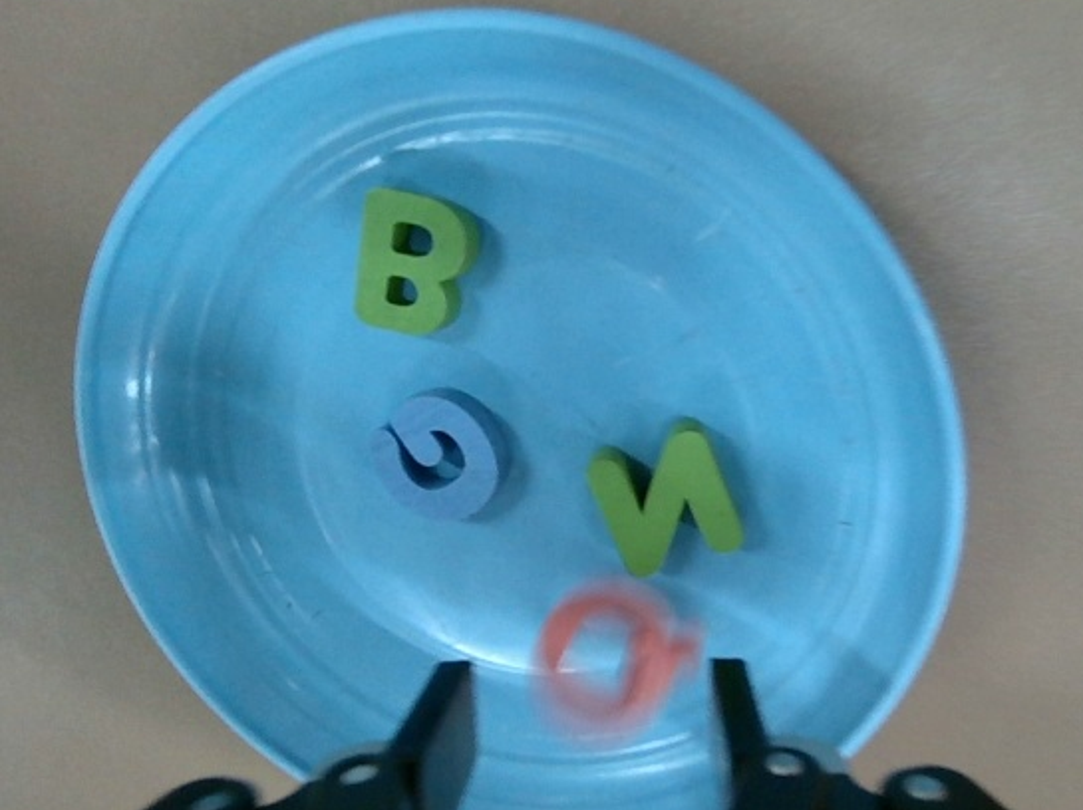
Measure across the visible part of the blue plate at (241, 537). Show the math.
True size: about 19.2 cm
Edges: (104, 241), (938, 625)
Size in the image = sqrt((938 - 104)^2 + (625 - 241)^2) = 918 px
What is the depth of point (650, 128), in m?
0.146
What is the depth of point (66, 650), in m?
0.228
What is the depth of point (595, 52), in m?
0.136
